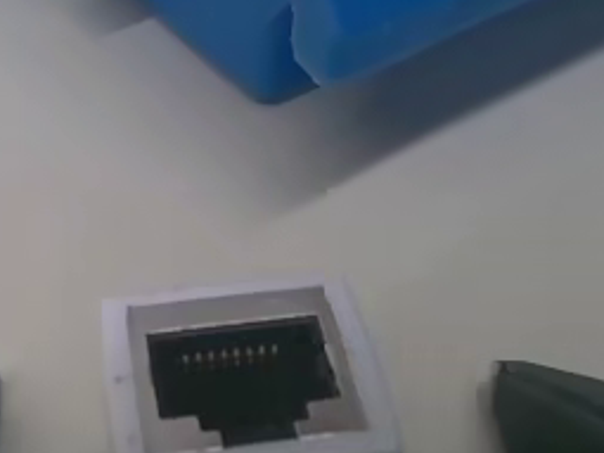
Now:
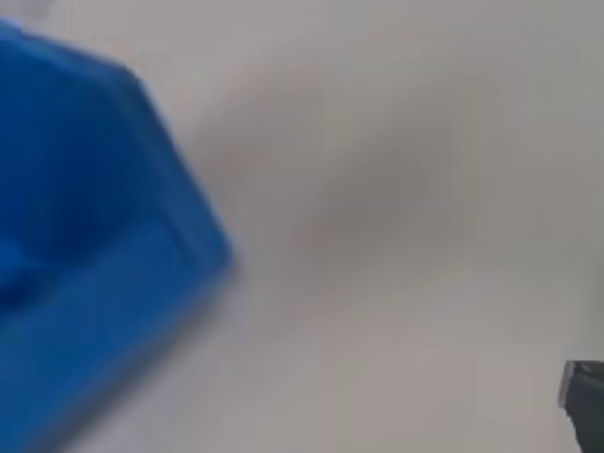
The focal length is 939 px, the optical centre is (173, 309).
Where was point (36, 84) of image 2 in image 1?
out of view
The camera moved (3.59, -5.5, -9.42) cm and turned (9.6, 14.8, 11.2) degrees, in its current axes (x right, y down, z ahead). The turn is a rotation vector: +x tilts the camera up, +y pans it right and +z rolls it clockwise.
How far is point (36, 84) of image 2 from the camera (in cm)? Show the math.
Match in image 1: out of view, so can't triangulate
Depth by eye ≈ 28.7 cm
